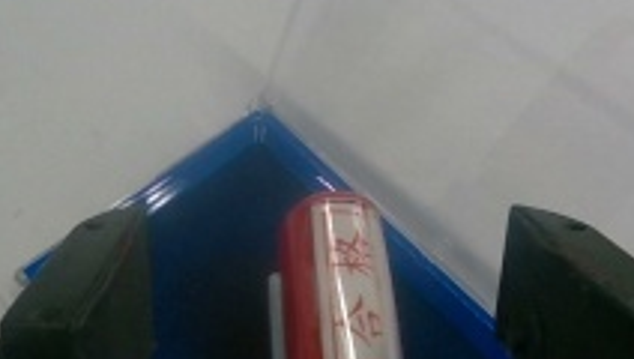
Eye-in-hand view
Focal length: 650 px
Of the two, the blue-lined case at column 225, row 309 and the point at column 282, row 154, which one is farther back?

The point at column 282, row 154.

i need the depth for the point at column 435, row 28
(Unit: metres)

0.241 m.

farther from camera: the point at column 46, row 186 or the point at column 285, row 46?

The point at column 285, row 46.

